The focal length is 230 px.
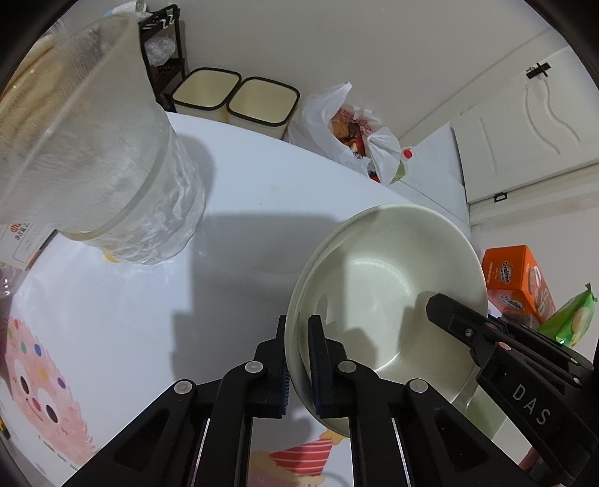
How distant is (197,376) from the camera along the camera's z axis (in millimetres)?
120

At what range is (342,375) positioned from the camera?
0.07 metres

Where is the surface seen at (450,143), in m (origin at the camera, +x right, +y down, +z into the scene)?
(1.010, -0.812, 1.169)

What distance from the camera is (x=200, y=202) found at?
12.5cm

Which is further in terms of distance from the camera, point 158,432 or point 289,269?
point 289,269

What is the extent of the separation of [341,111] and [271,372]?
0.84m

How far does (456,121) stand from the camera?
1.16m

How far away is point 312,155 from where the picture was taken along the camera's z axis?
0.15m

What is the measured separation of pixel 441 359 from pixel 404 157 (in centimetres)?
81.7

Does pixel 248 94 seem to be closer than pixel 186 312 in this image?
No

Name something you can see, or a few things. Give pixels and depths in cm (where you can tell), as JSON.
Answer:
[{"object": "cream-white bowl", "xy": [389, 270], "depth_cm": 14.1}, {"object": "clear glass jar", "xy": [112, 180]}, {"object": "white table", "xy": [131, 318], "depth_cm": 11.3}]

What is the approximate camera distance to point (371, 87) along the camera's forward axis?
550 millimetres

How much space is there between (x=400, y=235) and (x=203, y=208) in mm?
115

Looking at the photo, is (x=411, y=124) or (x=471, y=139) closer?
(x=411, y=124)

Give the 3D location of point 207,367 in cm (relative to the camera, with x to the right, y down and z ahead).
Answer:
(-5.7, 6.4, 12.2)

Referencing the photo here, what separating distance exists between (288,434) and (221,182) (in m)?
0.17

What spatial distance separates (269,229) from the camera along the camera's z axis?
138 millimetres

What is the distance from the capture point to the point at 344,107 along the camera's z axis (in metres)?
0.66
